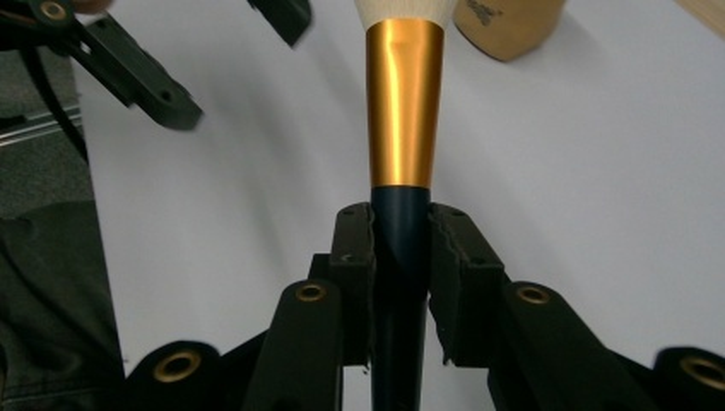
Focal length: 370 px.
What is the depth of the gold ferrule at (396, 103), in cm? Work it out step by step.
Actual size ≈ 1.6 cm
Edges: (368, 103), (438, 103)
Apparent size = 438 - 368 = 70 px
Depth = focal length × actual size / apparent size = 370 × 1.6 / 70 = 8.5 cm
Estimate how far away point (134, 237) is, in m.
0.228
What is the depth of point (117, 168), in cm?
24.9
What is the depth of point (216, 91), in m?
0.279
